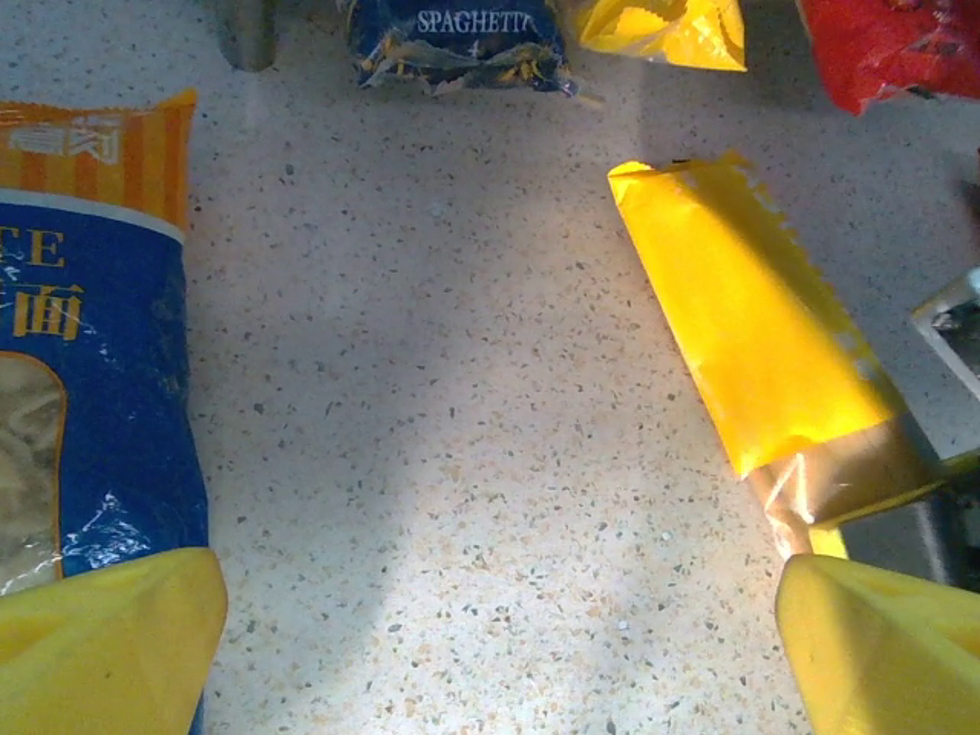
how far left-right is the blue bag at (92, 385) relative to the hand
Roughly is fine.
12 cm left, more or less.
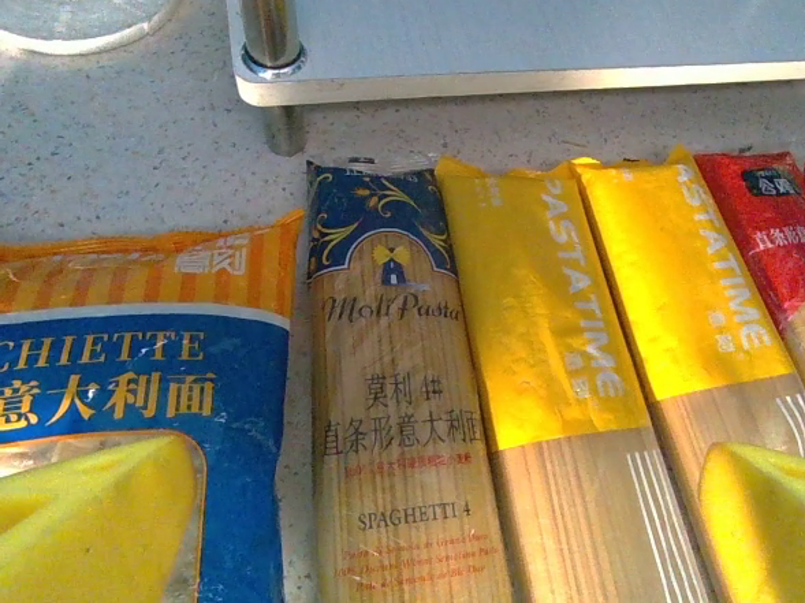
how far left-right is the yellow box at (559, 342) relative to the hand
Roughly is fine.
5 cm right, more or less.
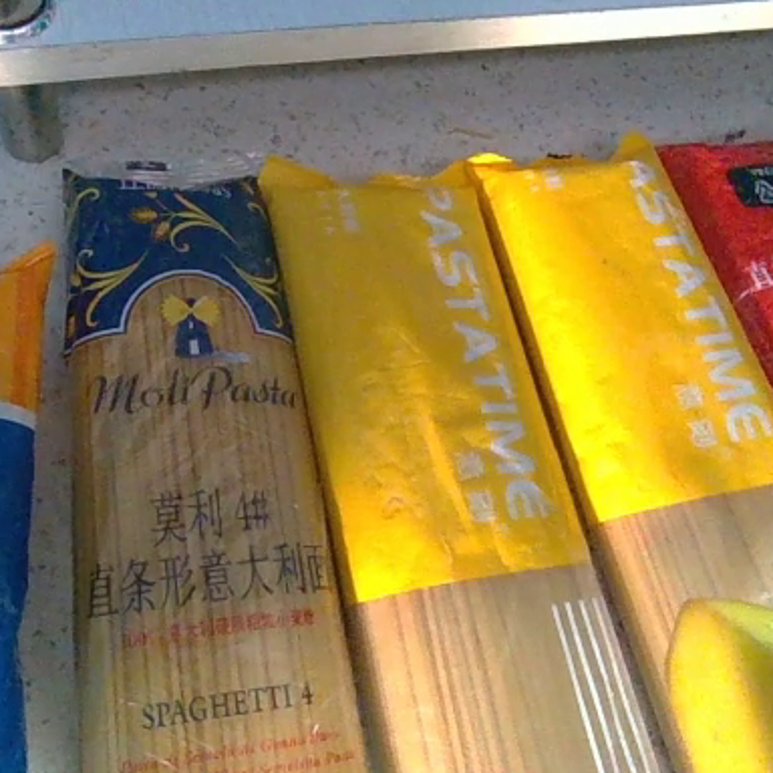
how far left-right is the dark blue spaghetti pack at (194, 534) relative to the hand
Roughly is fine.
3 cm left, more or less.
